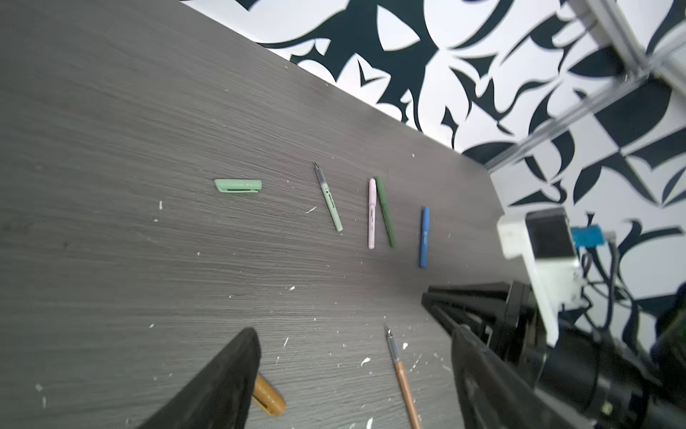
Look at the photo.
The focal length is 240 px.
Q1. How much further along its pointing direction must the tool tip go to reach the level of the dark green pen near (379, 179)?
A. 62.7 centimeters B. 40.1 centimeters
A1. B

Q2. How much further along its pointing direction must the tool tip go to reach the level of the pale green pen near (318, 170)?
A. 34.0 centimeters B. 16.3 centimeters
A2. A

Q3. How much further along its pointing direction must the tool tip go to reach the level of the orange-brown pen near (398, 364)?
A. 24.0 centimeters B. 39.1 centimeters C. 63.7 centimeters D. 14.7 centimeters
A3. D

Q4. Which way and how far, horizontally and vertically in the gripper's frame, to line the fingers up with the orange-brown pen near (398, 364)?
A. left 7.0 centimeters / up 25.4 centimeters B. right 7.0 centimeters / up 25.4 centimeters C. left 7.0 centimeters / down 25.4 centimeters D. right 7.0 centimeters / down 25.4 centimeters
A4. D

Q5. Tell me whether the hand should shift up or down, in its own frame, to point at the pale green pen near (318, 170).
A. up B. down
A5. B

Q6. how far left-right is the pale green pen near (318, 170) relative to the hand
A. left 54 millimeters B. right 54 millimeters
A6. A

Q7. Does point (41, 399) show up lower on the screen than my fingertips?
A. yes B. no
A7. A

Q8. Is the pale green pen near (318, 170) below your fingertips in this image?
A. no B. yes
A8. A

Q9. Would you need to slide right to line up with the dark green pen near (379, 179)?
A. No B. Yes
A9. B

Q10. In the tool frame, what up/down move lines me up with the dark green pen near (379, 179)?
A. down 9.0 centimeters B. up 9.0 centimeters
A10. A

